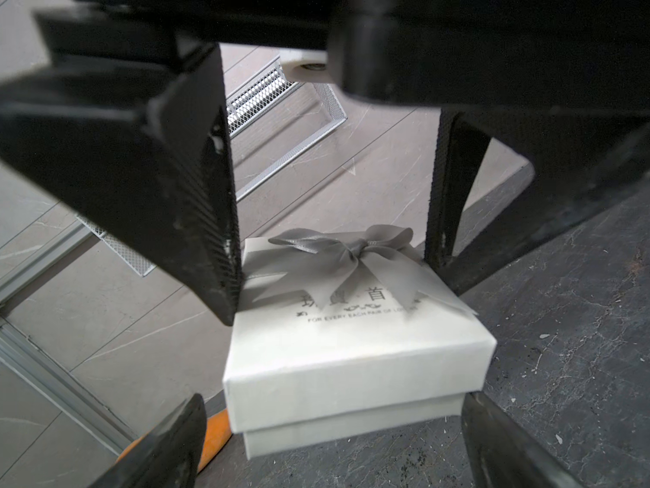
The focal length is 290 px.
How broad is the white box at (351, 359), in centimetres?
7.2 cm
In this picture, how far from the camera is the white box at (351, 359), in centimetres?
7.7 cm
